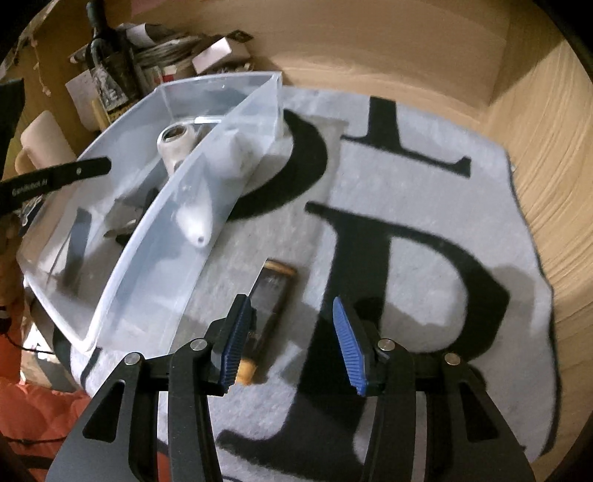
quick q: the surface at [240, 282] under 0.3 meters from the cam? Yes.
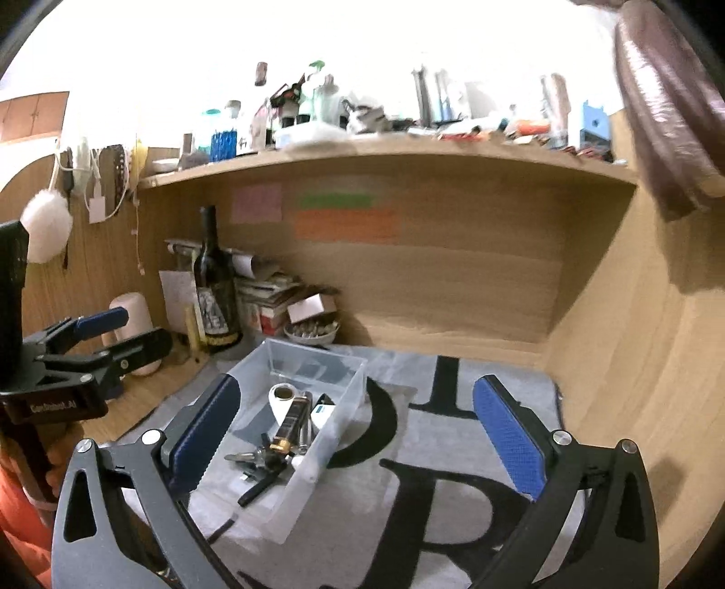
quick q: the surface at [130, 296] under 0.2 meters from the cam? No.
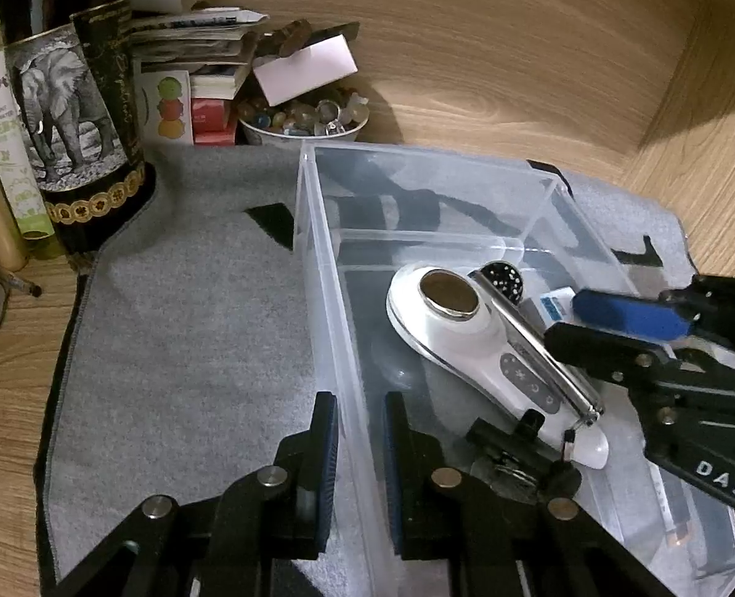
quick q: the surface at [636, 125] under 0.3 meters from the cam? No.
